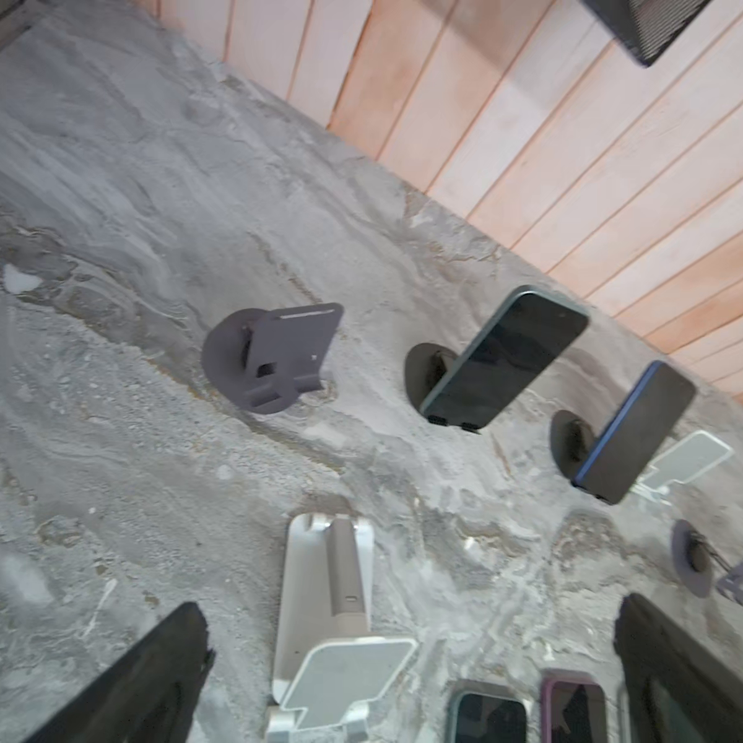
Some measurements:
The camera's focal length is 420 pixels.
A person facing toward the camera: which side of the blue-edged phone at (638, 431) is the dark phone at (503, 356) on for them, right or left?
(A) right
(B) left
(A)
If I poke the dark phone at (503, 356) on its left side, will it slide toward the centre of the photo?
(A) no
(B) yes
(A)
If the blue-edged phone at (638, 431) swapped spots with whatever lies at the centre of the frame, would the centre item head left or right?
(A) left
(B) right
(B)
